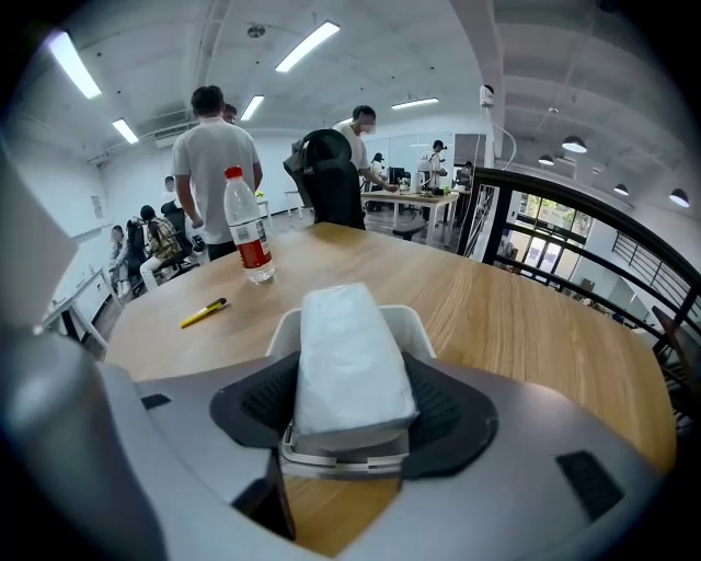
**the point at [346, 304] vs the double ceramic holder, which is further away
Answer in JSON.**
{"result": null}

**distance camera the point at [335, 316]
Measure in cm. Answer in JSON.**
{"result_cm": 9.9}

